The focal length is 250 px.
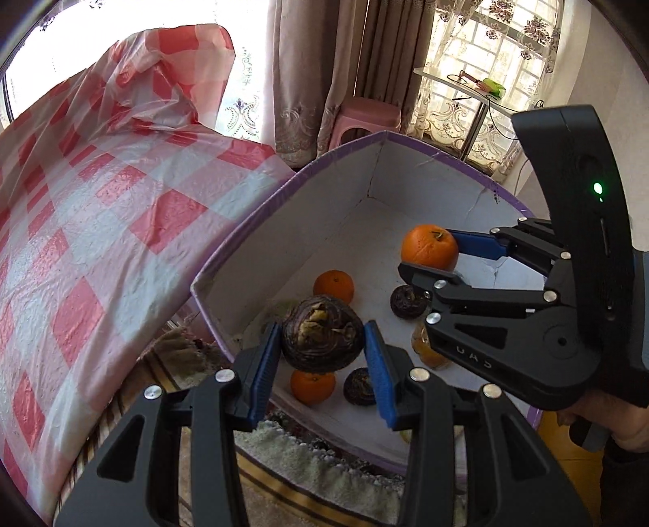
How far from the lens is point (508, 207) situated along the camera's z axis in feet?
0.837

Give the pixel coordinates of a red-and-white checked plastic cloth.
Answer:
[102,211]

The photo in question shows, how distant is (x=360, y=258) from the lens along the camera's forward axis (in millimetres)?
303

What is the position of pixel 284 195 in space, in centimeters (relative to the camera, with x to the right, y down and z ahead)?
(-3.1, -5.8, 19.5)

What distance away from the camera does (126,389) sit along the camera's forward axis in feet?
0.352

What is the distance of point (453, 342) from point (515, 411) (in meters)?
0.045

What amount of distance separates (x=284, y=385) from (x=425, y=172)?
0.304 m

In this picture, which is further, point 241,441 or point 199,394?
point 241,441

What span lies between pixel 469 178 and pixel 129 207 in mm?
387

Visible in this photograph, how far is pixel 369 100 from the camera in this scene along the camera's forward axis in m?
1.010

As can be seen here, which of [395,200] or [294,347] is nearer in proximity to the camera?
[294,347]

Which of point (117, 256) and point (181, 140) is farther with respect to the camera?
point (181, 140)

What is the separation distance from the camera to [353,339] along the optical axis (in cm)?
11.4

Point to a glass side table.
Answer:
[467, 87]

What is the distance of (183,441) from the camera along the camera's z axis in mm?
90

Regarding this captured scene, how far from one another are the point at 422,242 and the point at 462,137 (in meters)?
1.723

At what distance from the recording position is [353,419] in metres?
0.196

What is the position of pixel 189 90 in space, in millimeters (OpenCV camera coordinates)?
(-189, -250, 250)

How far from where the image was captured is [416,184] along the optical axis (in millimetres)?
318
